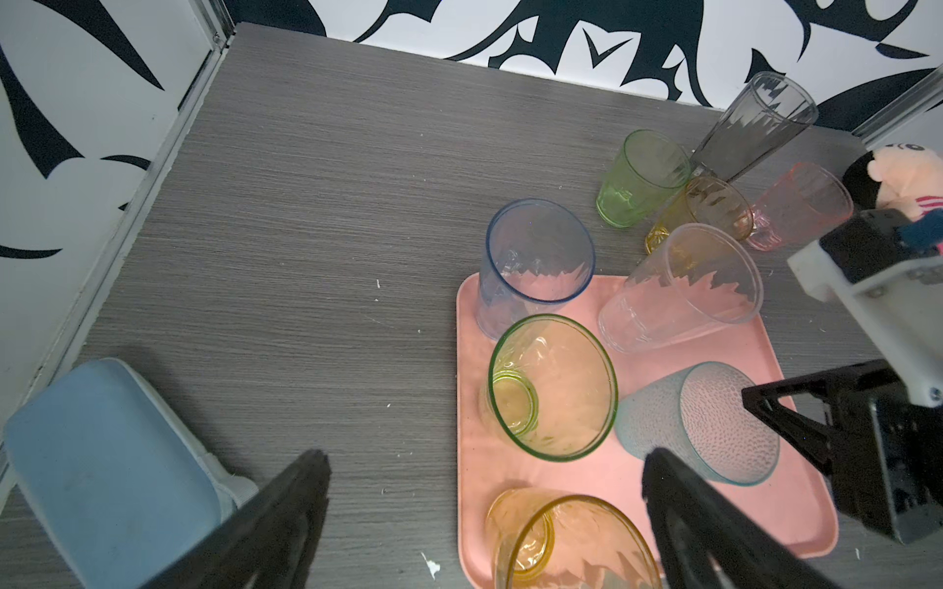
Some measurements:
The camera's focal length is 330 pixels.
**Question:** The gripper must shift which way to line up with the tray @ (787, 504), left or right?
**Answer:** right

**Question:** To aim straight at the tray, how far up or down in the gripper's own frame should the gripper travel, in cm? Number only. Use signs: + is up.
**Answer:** -25.4

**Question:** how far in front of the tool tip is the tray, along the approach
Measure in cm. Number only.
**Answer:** 13.9

